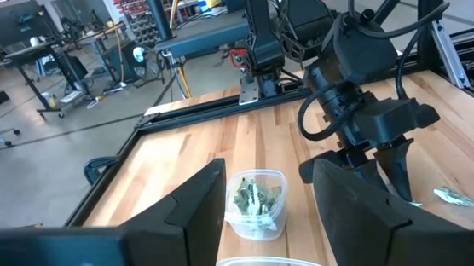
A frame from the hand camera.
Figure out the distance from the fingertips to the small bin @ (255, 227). 24.3 cm
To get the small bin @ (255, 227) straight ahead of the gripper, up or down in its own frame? down
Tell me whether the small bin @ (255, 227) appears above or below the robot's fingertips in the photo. below
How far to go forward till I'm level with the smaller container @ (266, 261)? 15.9 cm
